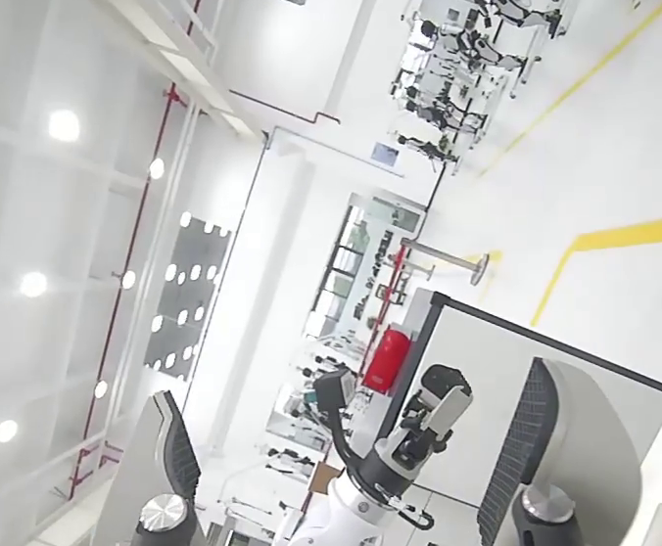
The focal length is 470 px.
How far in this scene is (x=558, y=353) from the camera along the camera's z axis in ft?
2.73

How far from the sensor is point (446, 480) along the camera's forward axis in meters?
0.84

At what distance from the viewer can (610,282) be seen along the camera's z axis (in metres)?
1.91

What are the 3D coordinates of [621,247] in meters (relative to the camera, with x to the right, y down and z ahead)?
(1.195, -0.095, 1.957)

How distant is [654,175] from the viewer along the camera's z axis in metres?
1.97

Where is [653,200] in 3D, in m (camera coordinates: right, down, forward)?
(1.271, -0.279, 1.889)

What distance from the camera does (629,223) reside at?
1.99 m

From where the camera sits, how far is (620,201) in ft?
7.06

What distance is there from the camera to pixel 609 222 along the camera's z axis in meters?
2.15

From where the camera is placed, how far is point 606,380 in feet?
2.67

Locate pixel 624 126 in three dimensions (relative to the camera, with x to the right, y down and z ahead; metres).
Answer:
(1.474, -0.721, 2.468)

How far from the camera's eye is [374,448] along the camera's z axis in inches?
17.43
